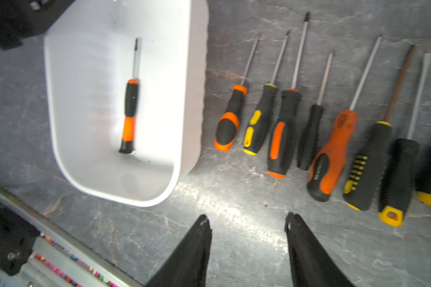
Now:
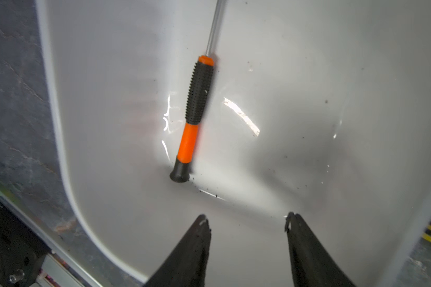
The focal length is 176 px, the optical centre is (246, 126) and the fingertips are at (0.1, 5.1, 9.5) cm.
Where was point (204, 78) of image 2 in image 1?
[132, 90]
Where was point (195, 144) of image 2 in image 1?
[133, 130]
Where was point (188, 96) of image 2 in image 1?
[125, 101]
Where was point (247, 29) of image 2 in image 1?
[152, 64]
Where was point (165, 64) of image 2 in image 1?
[113, 87]
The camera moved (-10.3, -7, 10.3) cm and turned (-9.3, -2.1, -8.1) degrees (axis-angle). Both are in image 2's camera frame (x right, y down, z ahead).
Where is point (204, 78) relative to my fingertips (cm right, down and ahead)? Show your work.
Match in image 1: (132, 90)
Lens distortion: small
Without the rotation = (132, 90) rotated by (9.3, 2.1, 8.1) degrees = (143, 44)
Parallax in x = 143 − 204 = -61 px
Pixels from centre = 143 − 246 = -103 px
Depth = (focal length × move right − pixels from centre × move ahead) / parallax = (176 × (-10.3) − (-103) × 10.3) / (-61) = (-1812.8 − (-1060.9)) / (-61) = -751.9 / (-61) = 12.3 cm
Right of the camera ≈ -3.0 cm
Down from the camera ≈ -3.2 cm
Offset = (right, down, depth) − fingertips = (-3.0, -3.2, 12.3) − (0.1, 5.1, 9.5) = (-3.1, -8.3, 2.8) cm
Between the fingers? no
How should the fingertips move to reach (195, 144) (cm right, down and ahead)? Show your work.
Match in image 1: (133, 130)
Lens distortion: small
Without the rotation = (133, 130) rotated by (9.3, 2.1, 8.1) degrees = (143, 86)
Parallax in y = 86 − 144 = -58 px
Pixels from centre = 86 − 126 = -40 px
Depth = (focal length × move down − pixels from centre × move ahead) / parallax = (176 × (-7) − (-40) × 10.3) / (-58) = (-1232 − (-412)) / (-58) = -820 / (-58) = 14.1 cm
Right of the camera = (x − centre x) × depth / focal length = (195 − 246) × 14.1 / 176 = -4.1 cm
Down from the camera = (y − centre y) × depth / focal length = (144 − 126) × 14.1 / 176 = 1.4 cm
Offset = (right, down, depth) − fingertips = (-4.1, 1.4, 14.1) − (0.1, 5.1, 9.5) = (-4.2, -3.7, 4.6) cm
Between the fingers? no
